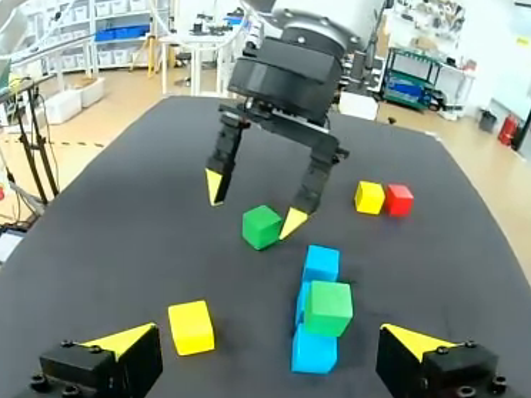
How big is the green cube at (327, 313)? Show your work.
Actual span ~ 3.9 cm
Endpoints: (325, 336), (331, 283)
Span in pixels = sqrt((331 - 325)**2 + (336 - 283)**2) = 53 px
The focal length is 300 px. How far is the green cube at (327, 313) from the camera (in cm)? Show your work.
Distance from the camera = focal length * actual span / span in pixels = 300 * 3.9 / 53 = 22.1 cm
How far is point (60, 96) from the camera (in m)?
2.22
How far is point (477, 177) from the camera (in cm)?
232.4
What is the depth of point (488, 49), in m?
3.26
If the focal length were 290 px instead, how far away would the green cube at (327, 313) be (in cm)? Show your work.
Distance from the camera = focal length * actual span / span in pixels = 290 * 3.9 / 53 = 21.3 cm
